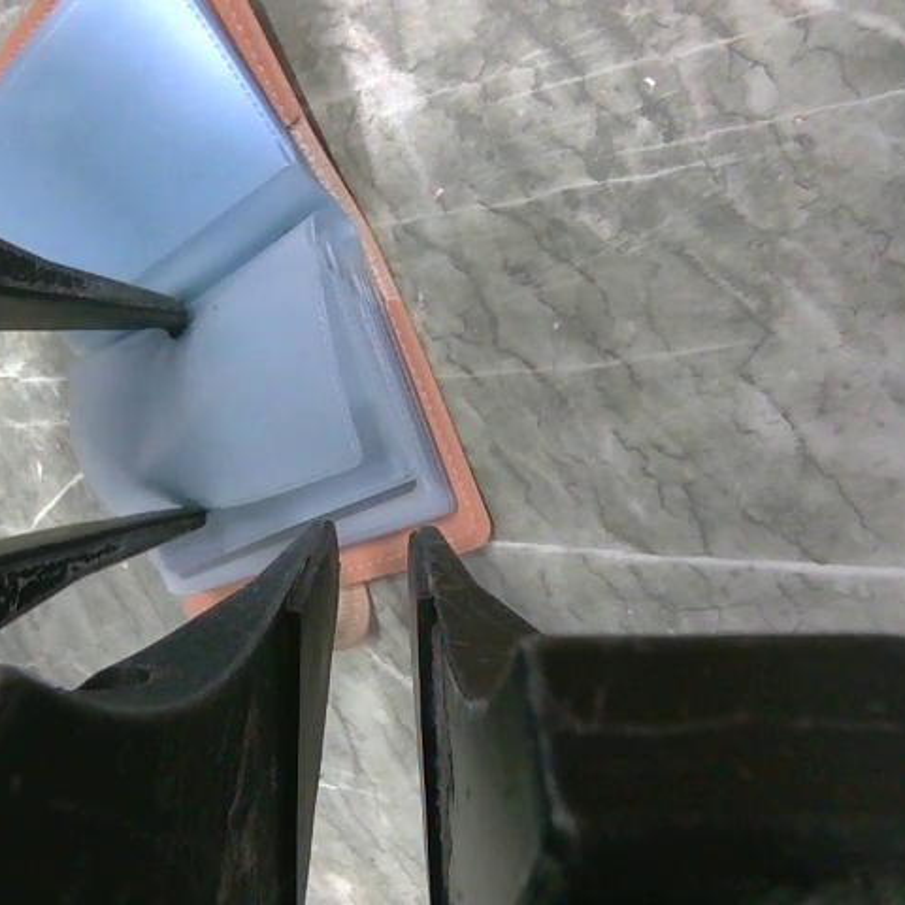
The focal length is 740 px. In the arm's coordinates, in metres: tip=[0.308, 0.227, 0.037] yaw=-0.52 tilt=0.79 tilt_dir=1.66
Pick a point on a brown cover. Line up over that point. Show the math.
Brown cover: pixel (368, 560)
Spot straight below the gripper: (432, 502)
Error right in the image ≈ -0.020 m
Error up in the image ≈ -0.019 m
Image right, in the arm's axes = (cos(yaw), sin(yaw)) = (cos(-0.52), sin(-0.52)) = (0.868, -0.497)
Image up, in the arm's axes = (-sin(yaw), cos(yaw)) = (0.497, 0.868)
Move = error right × image right + error up × image up = -0.020 × (0.868, -0.497) + (-0.019) × (0.497, 0.868) = (-0.027, -0.007) m
New position = tip + move = (0.308, 0.227) + (-0.027, -0.007) = (0.281, 0.220) m
Distance to move = √((-0.027)² + (-0.007)²) = 0.028 m
Already lined up (within 0.02 m)? 0.028 ≥ 0.02, so no
